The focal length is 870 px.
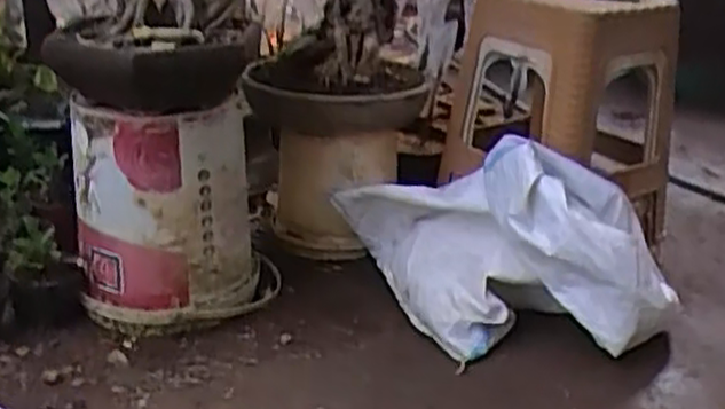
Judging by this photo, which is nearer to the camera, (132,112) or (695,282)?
(132,112)

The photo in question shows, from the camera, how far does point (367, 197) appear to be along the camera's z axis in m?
1.774

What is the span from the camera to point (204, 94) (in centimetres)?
146.1

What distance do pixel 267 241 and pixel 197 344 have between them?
47.7cm

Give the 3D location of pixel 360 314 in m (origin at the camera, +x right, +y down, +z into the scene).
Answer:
(-0.004, 0.207, 1.628)

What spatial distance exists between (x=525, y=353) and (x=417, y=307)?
0.226 metres

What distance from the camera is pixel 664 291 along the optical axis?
57.87 inches

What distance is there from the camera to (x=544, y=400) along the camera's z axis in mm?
1340

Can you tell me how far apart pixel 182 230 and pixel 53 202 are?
17.72 inches

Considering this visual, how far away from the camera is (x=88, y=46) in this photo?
1465 mm

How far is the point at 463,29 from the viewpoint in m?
2.112

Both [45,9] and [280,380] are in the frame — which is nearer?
[280,380]

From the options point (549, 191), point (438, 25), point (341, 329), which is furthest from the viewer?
point (438, 25)

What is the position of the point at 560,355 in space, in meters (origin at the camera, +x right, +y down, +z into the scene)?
(0.324, 0.247, 1.415)

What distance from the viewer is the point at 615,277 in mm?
1354

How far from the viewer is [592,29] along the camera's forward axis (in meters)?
1.576

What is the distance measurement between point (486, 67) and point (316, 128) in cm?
48.4

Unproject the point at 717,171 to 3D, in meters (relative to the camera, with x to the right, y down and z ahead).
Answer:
(0.925, -0.086, 2.262)

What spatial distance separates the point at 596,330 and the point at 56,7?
169.3 centimetres

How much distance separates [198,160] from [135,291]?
25.7 cm

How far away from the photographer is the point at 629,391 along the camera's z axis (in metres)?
1.334

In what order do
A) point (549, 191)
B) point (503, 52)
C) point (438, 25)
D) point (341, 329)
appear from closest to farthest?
point (549, 191) → point (341, 329) → point (503, 52) → point (438, 25)

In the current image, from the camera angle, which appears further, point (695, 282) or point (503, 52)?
point (503, 52)
